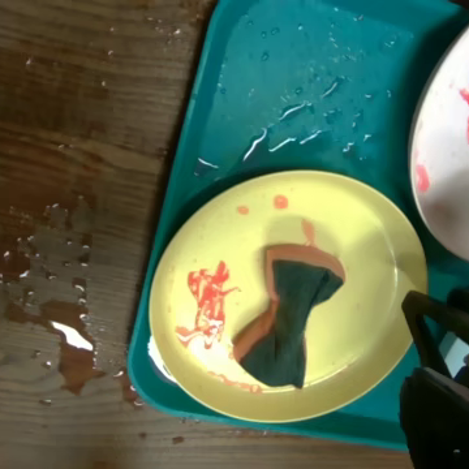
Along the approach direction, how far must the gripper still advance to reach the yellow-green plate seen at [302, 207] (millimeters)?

186 millimeters

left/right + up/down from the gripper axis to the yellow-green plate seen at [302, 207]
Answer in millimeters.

Right: 69 millimeters, down: 33 millimeters

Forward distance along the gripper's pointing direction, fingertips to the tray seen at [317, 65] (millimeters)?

199 millimeters

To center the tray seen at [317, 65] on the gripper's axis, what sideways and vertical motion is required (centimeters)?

Right: 7.1 centimeters, up: 5.3 centimeters

